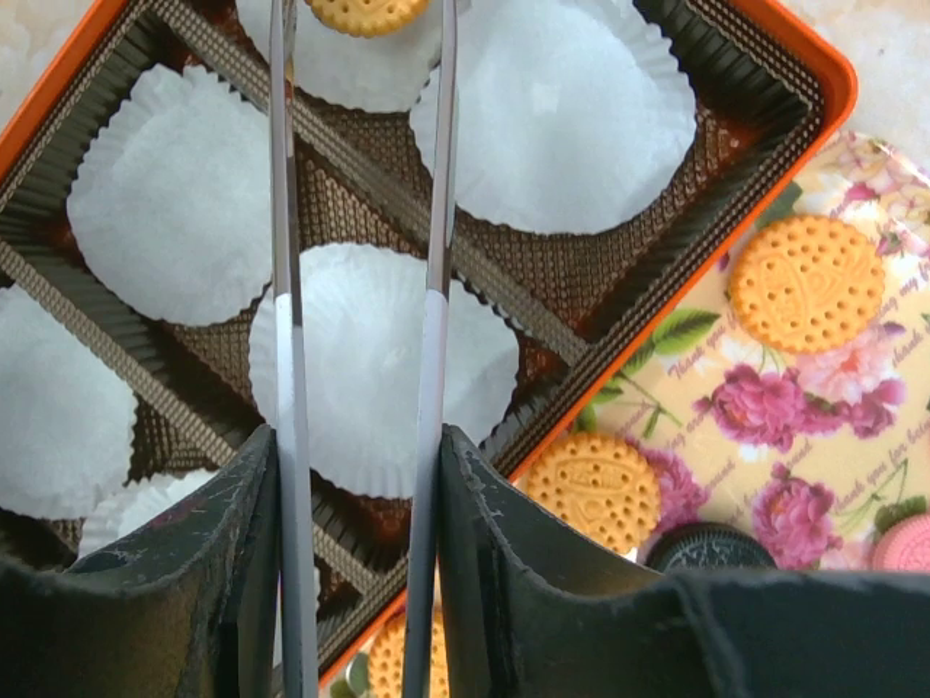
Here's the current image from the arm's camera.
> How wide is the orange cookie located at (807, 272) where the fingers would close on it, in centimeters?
5.0
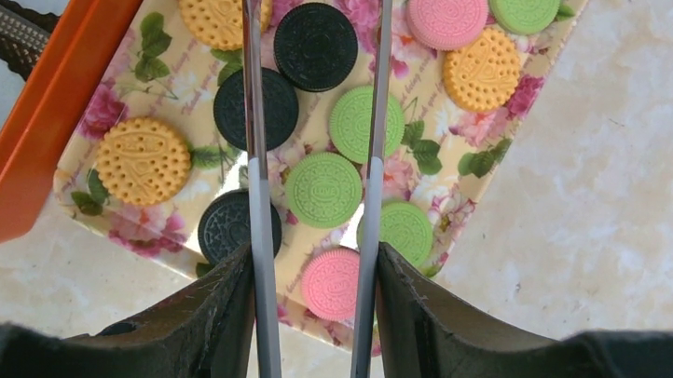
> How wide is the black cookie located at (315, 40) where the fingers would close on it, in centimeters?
4.5
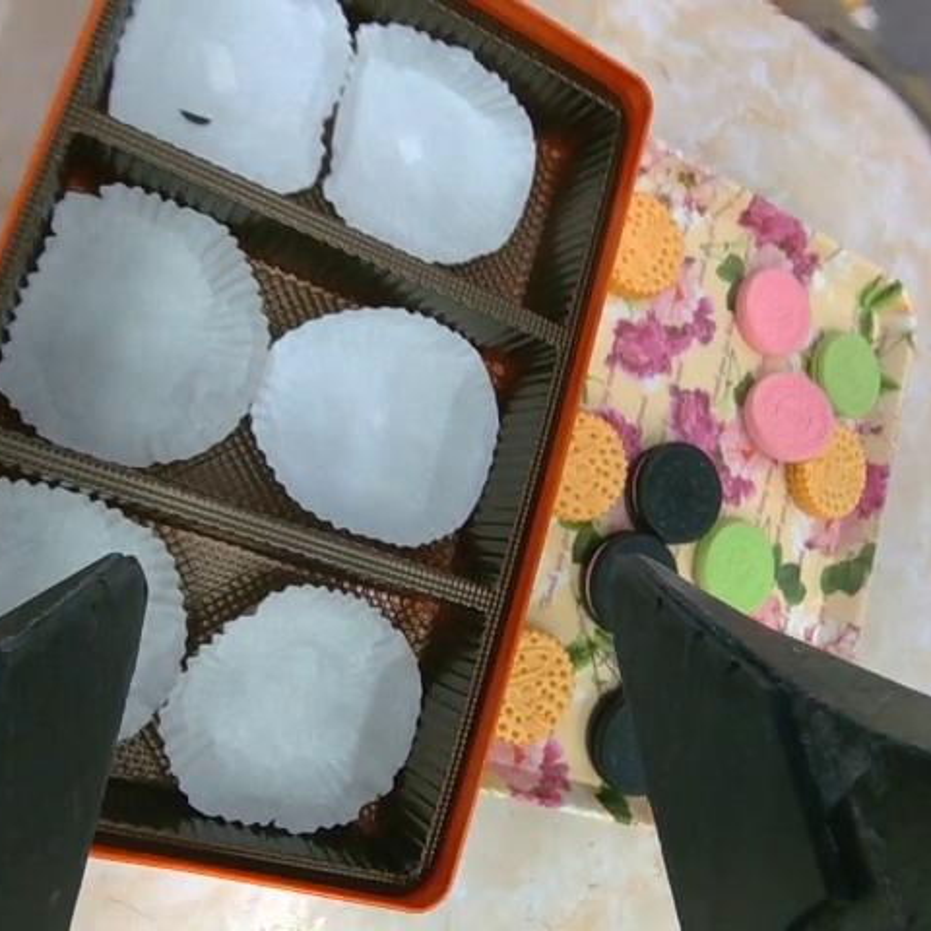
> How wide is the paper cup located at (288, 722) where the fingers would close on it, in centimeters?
9.4
